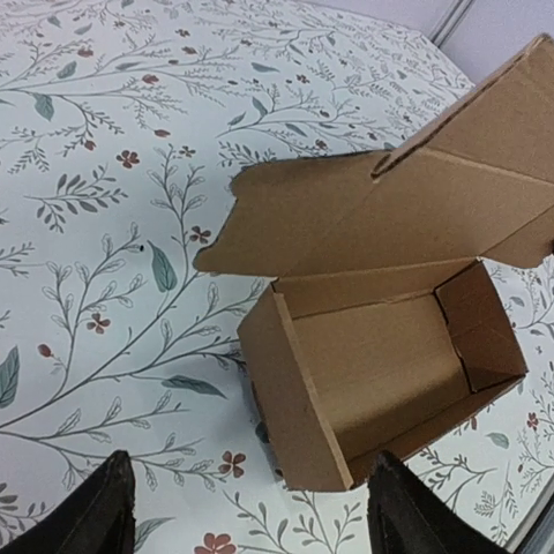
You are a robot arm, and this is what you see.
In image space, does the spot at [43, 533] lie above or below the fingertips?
below
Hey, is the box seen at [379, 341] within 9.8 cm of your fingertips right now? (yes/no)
no
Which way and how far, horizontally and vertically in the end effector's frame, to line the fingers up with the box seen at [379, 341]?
8.4 cm to the right and 6.0 cm down
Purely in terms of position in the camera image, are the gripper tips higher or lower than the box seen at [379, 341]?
lower
